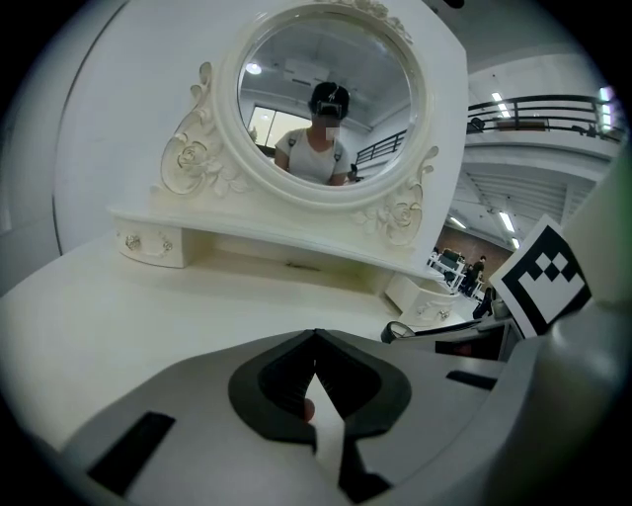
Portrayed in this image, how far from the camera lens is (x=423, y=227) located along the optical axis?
0.428 metres

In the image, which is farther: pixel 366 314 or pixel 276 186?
pixel 276 186

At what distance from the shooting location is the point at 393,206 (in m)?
0.340

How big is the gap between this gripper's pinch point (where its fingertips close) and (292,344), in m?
0.034

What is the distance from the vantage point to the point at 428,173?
0.324m

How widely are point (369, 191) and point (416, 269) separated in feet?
0.637

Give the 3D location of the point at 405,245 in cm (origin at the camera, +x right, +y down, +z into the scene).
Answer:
(26.1, -2.6, 39.2)

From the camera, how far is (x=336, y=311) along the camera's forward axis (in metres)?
0.232

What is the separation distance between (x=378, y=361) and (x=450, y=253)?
4967 mm

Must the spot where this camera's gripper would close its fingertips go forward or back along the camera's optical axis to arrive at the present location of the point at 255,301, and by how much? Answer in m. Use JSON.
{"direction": "forward", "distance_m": 0.090}

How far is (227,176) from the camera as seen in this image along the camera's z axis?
256 millimetres

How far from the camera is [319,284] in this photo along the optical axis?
0.300 m

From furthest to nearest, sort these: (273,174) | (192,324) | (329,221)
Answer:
(329,221)
(273,174)
(192,324)

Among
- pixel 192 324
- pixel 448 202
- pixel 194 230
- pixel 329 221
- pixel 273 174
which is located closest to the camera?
pixel 192 324

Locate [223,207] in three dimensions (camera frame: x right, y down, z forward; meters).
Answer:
(-0.188, -0.098, 0.274)

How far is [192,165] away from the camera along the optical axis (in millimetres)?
224

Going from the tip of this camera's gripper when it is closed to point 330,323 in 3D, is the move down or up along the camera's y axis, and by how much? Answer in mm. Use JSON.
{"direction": "down", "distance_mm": 46}

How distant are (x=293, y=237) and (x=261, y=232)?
0.156 ft

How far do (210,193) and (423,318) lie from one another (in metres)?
0.480

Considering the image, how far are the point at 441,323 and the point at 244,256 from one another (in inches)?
17.91

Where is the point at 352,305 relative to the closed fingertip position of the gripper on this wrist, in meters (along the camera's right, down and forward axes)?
(0.059, 0.040, 0.148)

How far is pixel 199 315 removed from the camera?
5.71 inches

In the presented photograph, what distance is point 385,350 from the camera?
0.240ft

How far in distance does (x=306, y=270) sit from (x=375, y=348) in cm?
27.4

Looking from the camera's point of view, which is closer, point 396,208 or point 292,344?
point 292,344

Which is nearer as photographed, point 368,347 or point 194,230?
point 368,347

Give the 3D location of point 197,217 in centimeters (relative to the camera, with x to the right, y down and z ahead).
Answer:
(-16.1, -5.0, 17.1)
